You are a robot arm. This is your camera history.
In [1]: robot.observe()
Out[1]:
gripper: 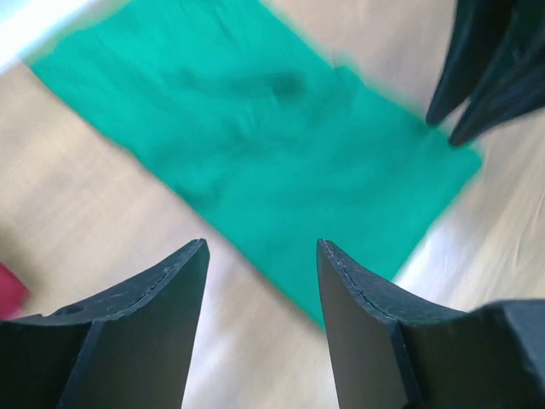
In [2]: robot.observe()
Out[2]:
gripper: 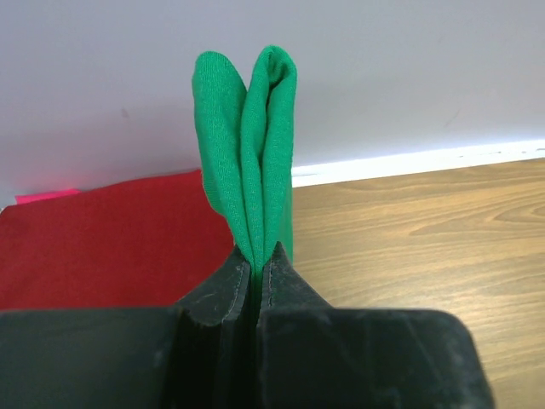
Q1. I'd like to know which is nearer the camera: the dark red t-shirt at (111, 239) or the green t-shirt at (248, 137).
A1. The green t-shirt

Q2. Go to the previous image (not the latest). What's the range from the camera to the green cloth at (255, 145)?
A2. 31.4cm

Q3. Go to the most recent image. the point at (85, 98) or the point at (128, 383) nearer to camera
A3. The point at (128, 383)

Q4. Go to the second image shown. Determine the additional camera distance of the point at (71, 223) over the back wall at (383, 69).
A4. 8.0cm

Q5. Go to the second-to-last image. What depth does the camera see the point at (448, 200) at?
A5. 31.5cm

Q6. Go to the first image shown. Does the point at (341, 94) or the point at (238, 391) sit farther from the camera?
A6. The point at (341, 94)

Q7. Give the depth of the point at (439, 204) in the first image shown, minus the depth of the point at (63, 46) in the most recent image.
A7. 12.9cm

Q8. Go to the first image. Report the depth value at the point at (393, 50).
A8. 35.0cm

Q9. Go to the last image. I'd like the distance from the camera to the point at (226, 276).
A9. 10.0cm

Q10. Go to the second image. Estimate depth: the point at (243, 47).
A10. 20.2cm

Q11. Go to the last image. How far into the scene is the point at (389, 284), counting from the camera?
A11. 34.5cm

